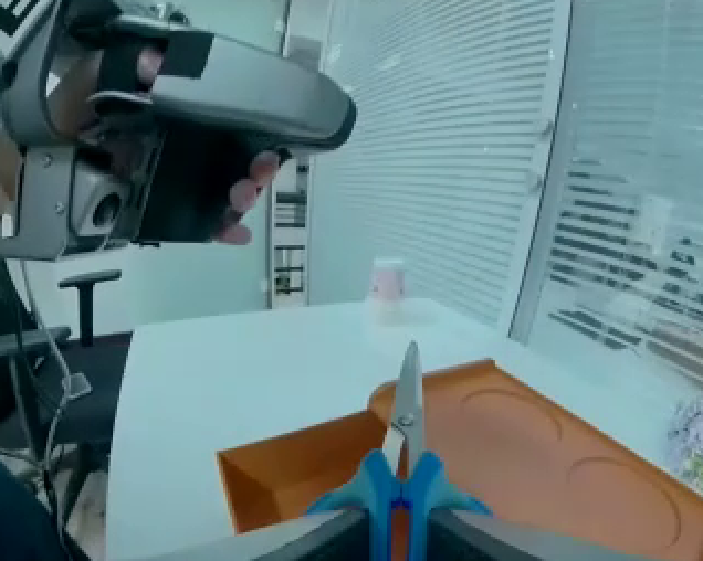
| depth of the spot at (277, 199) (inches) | 82.8 |
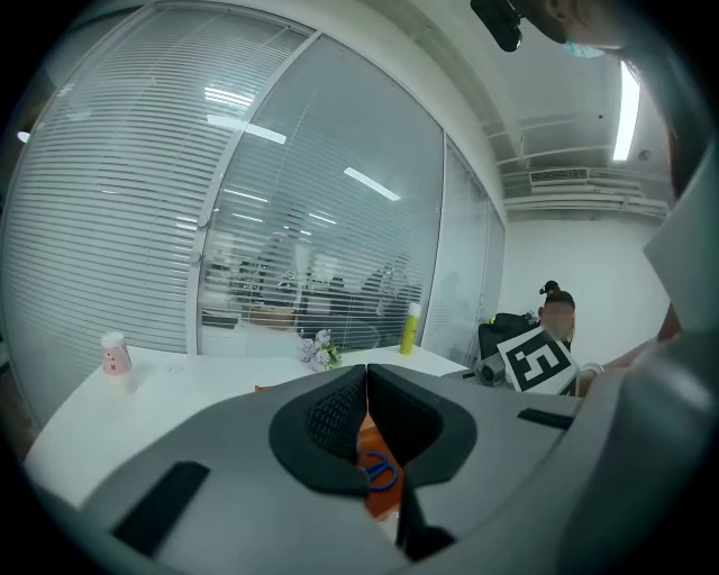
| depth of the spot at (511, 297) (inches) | 84.2 |
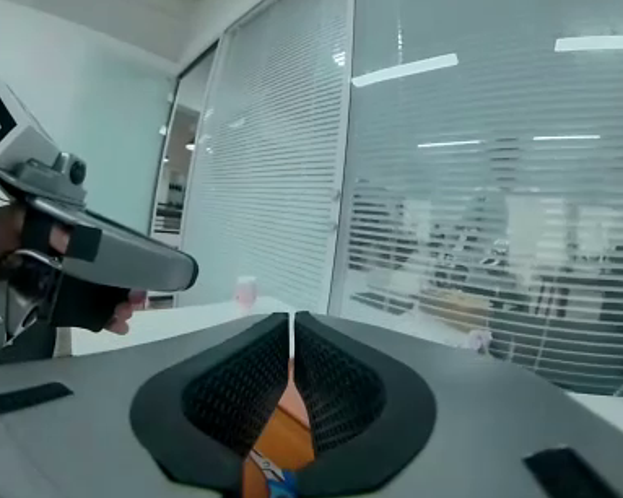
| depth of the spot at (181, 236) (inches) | 54.7 |
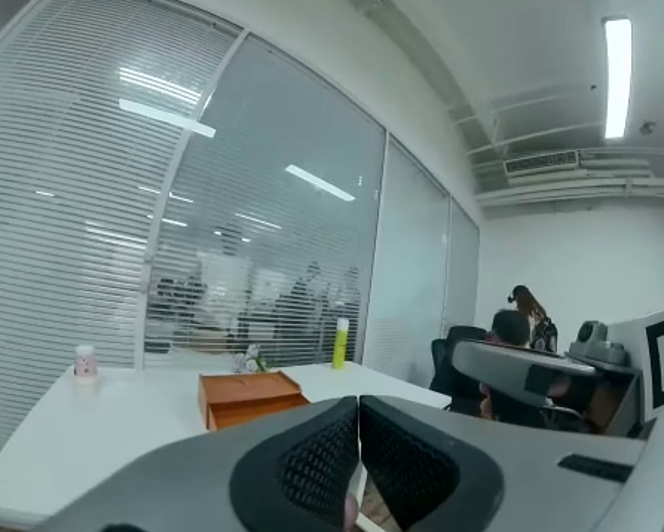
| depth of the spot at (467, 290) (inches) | 94.3 |
